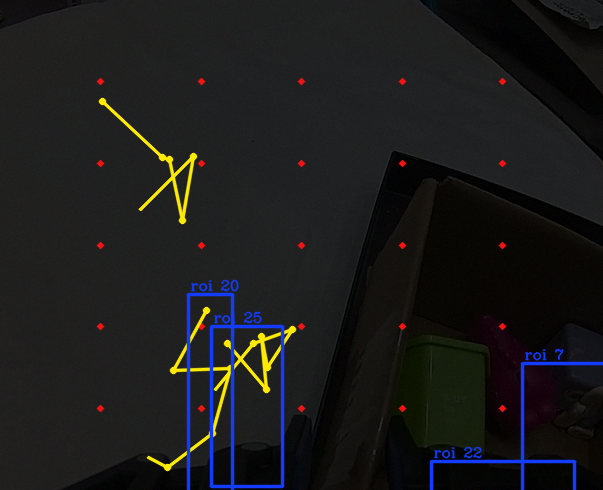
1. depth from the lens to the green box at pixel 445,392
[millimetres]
174 millimeters
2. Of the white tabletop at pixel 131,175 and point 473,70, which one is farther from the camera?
Point 473,70
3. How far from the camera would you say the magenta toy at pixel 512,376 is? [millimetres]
196 millimeters
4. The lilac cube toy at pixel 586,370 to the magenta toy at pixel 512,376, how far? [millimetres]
43 millimeters
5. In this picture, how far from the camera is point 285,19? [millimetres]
497 millimeters
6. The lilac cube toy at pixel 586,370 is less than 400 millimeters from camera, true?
Yes
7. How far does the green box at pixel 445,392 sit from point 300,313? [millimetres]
101 millimeters
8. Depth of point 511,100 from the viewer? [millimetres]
444 millimeters
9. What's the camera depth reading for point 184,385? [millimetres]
221 millimeters
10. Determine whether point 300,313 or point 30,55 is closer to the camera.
Point 300,313
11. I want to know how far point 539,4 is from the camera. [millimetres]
661 millimeters
